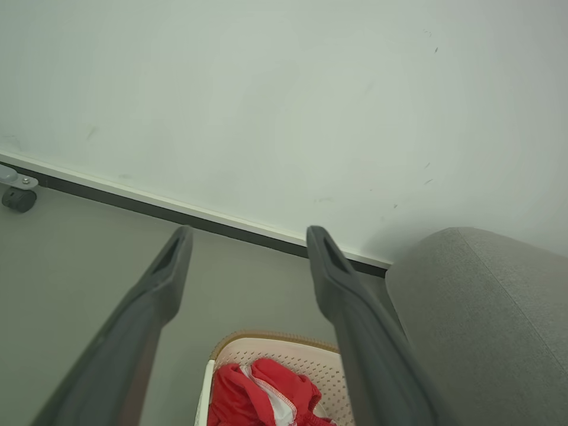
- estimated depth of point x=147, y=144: 602 mm
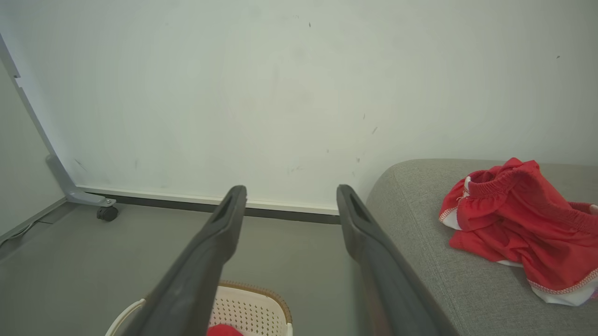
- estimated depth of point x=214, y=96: 614 mm
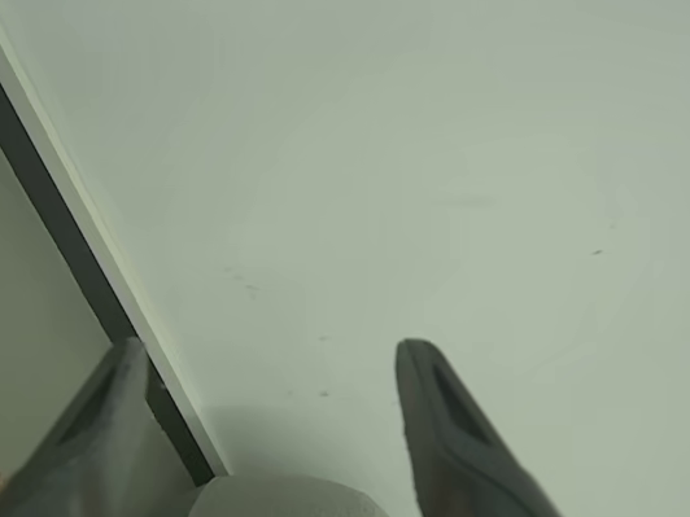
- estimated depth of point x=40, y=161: 634 mm
